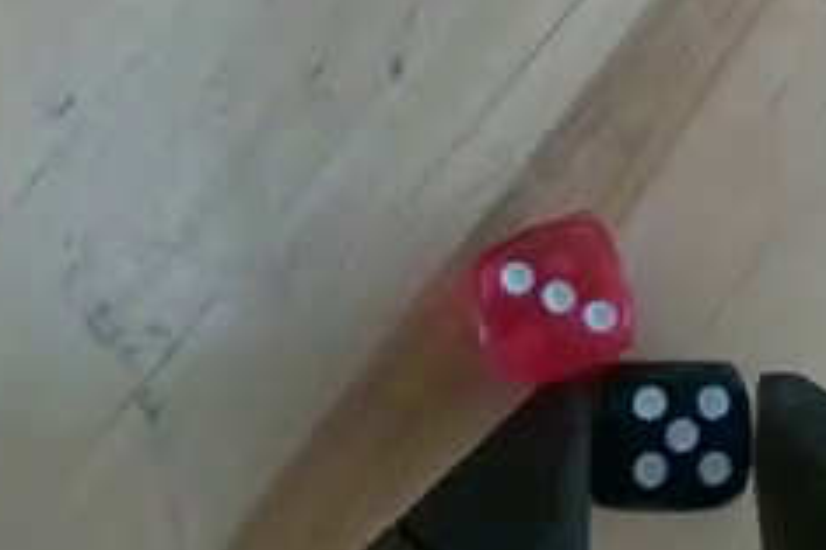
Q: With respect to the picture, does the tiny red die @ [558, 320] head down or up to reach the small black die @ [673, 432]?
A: Down
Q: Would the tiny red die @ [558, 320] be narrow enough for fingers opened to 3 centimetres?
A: Yes
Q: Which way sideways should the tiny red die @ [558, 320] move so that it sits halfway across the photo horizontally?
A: Left
